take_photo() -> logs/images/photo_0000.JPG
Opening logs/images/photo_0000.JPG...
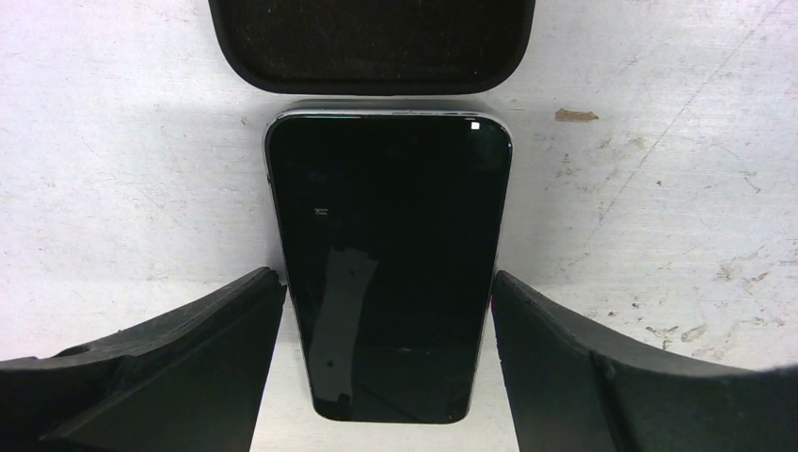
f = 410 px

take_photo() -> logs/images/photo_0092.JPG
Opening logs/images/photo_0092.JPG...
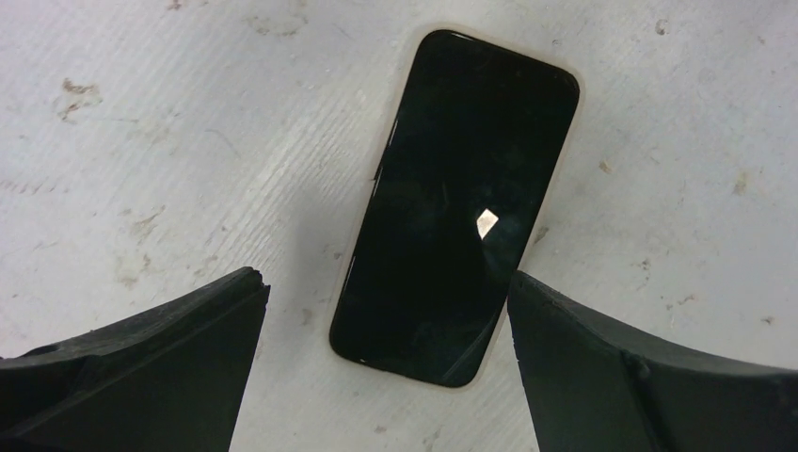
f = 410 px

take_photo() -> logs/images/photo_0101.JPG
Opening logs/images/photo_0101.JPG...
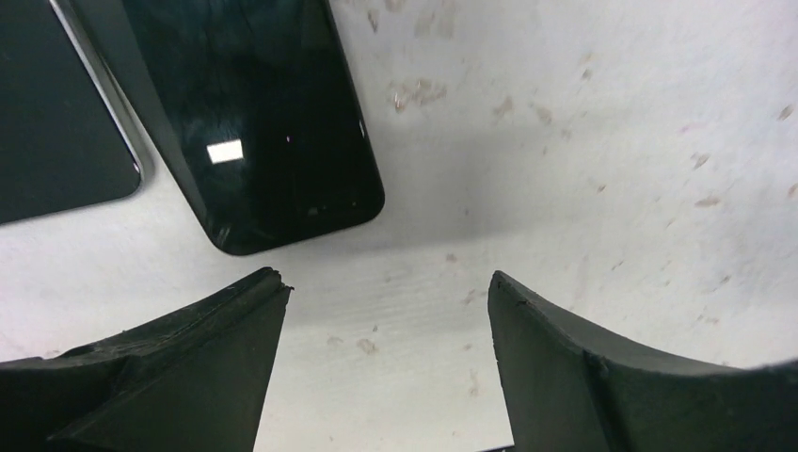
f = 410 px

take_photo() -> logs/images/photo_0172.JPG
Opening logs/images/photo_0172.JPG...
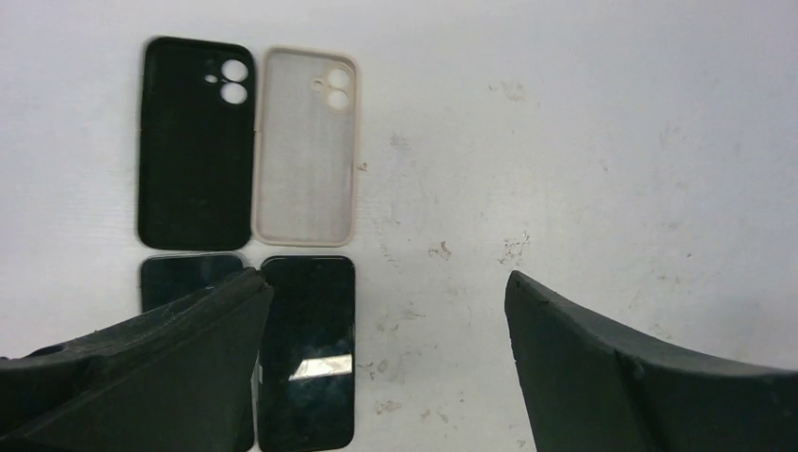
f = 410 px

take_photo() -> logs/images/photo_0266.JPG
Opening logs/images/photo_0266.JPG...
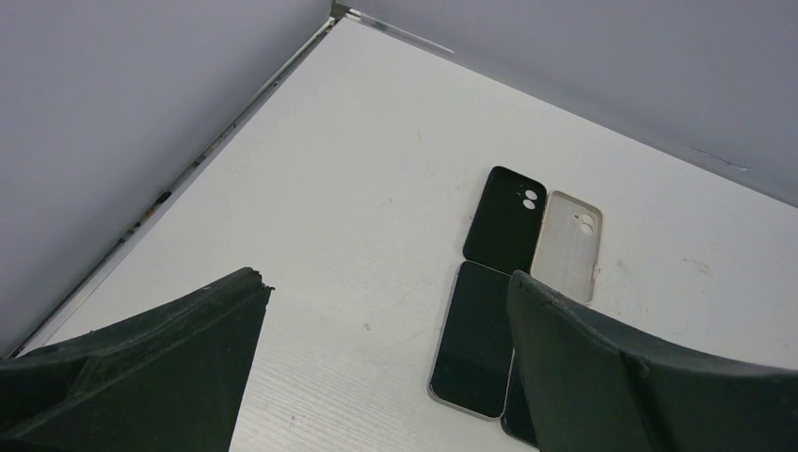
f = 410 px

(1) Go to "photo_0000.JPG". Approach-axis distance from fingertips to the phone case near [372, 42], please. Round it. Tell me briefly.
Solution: 2 centimetres in the pointing direction.
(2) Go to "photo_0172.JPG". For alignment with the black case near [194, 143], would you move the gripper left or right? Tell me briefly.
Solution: Left!
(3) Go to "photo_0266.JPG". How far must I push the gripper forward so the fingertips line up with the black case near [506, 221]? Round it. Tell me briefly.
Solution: Around 23 centimetres forward.
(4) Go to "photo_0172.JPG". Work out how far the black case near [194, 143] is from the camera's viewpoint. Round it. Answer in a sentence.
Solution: The black case near [194, 143] sits about 29 centimetres away.
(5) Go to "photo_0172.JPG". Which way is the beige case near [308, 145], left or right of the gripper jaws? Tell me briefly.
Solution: Confirmed: left.
